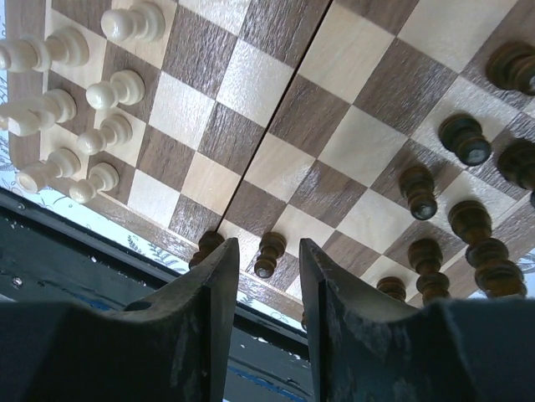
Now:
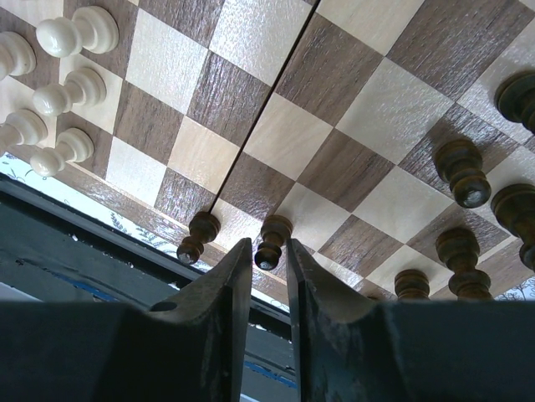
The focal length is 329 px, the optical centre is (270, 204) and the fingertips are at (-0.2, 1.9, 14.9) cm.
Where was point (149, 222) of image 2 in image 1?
[163, 241]
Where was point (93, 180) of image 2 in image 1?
[116, 206]
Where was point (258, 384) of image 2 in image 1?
[261, 398]
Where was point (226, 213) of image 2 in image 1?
[230, 231]
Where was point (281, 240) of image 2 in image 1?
[276, 253]
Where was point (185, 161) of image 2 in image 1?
[195, 188]
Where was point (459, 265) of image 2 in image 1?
[425, 270]
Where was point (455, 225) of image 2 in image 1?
[422, 237]
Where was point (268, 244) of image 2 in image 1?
[265, 256]
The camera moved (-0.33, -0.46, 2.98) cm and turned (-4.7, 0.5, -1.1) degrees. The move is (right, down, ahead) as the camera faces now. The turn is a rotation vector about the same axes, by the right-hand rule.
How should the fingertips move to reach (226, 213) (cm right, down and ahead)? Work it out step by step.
Same point in image 1: (230, 231)
Lens distortion: small, but the shift is too small to rely on once the turn is undone
Depth by eye ≈ 16.9 cm
Right of the camera = (x − centre x) × depth ÷ focal length = (226 − 270) × 16.9 ÷ 329 = -2.3 cm
Down from the camera = (y − centre y) × depth ÷ focal length = (213 − 204) × 16.9 ÷ 329 = 0.5 cm
From the fingertips = (right, down, depth) − fingertips = (-2.3, 0.5, 16.9) − (-0.2, 1.9, 14.9) = (-2.1, -1.4, 2.0) cm
Between the fingers? no
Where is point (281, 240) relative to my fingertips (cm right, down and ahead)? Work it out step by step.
Same point in image 1: (276, 253)
Lens distortion: small
Corrected for the turn = (276, 253) rotated by (4.7, -0.5, 1.1) degrees = (272, 226)
Parallax in y = 226 − 240 = -14 px
Pixels from centre = 226 − 204 = 22 px
Depth = (focal length × move down − pixels from centre × move ahead) ÷ parallax = (329 × (-0.46) − 22 × 2.98) ÷ (-14) = (-151.34 − 65.56) ÷ (-14) = -216.9 ÷ (-14) = 15.5 cm
Right of the camera = (x − centre x) × depth ÷ focal length = (281 − 270) × 15.5 ÷ 329 = 0.5 cm
Down from the camera = (y − centre y) × depth ÷ focal length = (240 − 204) × 15.5 ÷ 329 = 1.7 cm
From the fingertips = (right, down, depth) − fingertips = (0.5, 1.7, 15.5) − (-0.2, 1.9, 14.9) = (0.7, -0.2, 0.6) cm
Between the fingers? maybe
